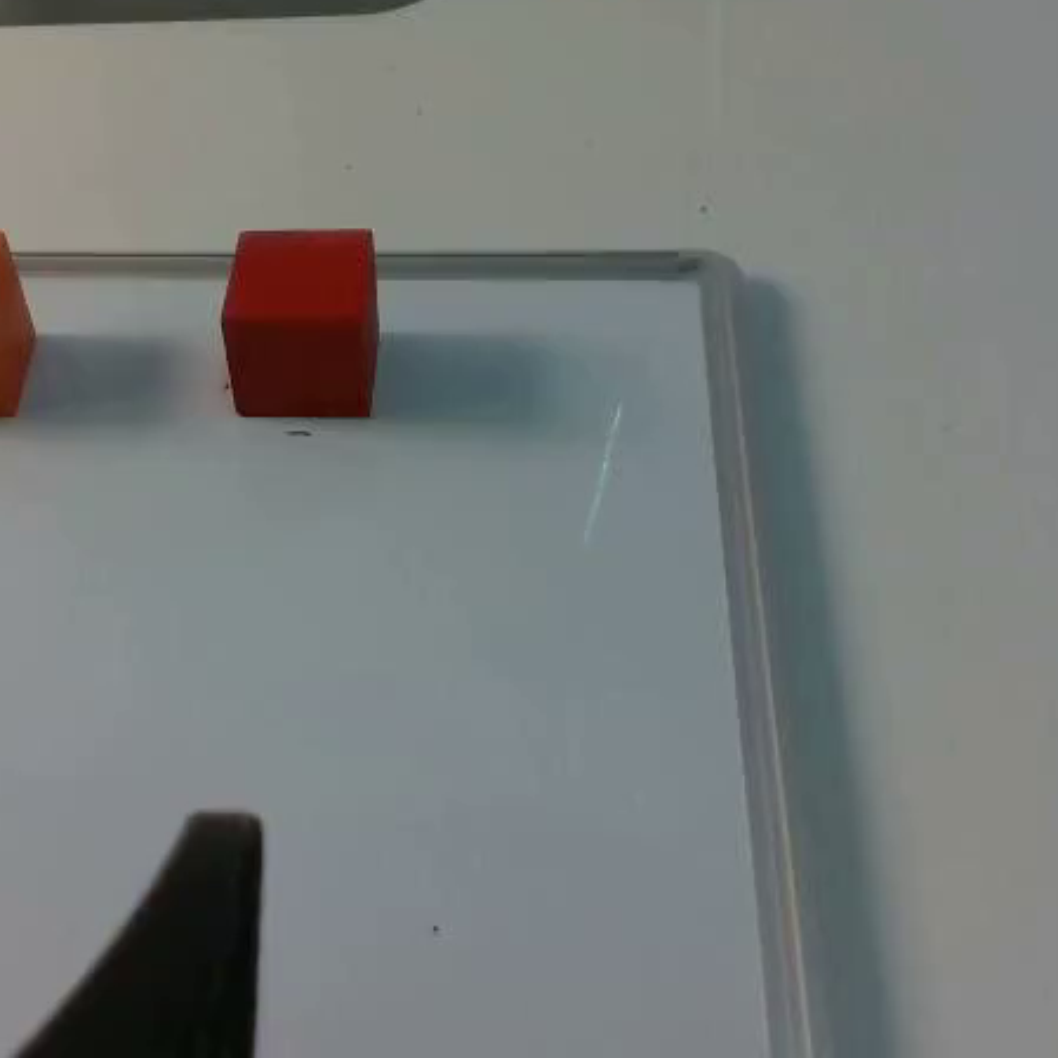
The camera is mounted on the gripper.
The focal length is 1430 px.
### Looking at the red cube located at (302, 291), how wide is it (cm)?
5.3 cm

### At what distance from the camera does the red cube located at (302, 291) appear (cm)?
49.8 cm

